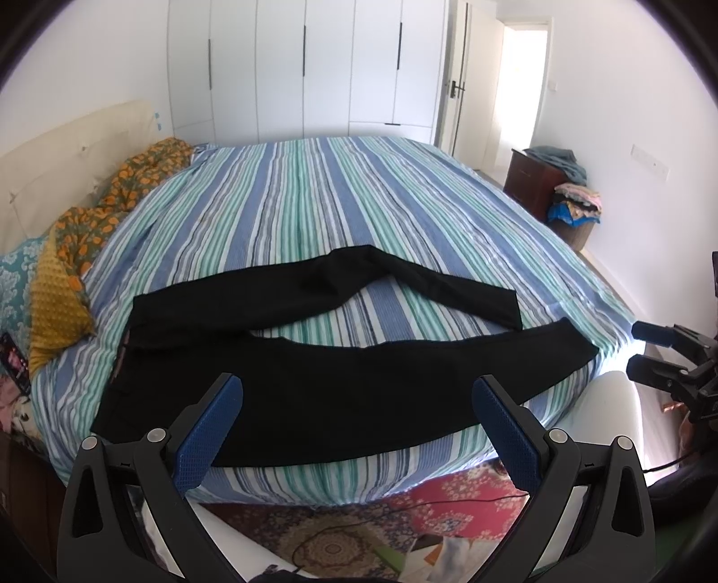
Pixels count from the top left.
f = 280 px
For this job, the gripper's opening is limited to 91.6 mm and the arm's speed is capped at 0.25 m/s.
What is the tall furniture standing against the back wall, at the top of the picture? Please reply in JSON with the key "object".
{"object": "white wardrobe"}
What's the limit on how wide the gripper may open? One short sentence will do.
The gripper may open to at most 91.6 mm.
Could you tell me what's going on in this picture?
A robot gripper faces a bedroom scene where a dark garment is spread out on a bed, with pillows, closets and a doorway around it.
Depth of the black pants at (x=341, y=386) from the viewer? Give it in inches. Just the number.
15.4
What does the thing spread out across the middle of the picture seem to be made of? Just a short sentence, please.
It seems to be made of soft fabric.
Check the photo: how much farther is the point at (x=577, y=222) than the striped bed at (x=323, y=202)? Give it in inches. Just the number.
22.2
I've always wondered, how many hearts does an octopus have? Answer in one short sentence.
An octopus has three hearts.
